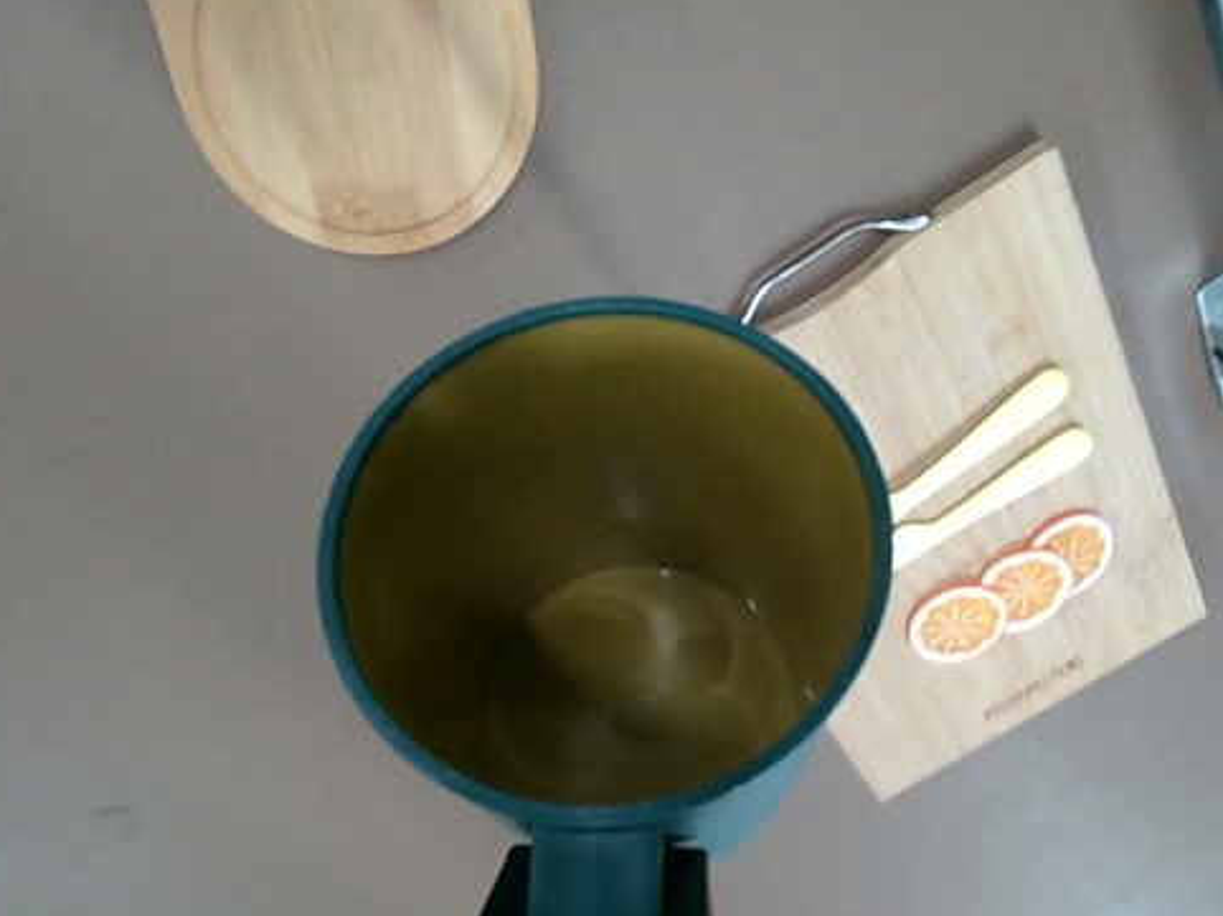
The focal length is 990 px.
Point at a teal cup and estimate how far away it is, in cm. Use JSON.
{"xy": [602, 546], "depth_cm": 21.5}
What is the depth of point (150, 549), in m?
0.474
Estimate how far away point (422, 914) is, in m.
0.643
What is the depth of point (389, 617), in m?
0.166
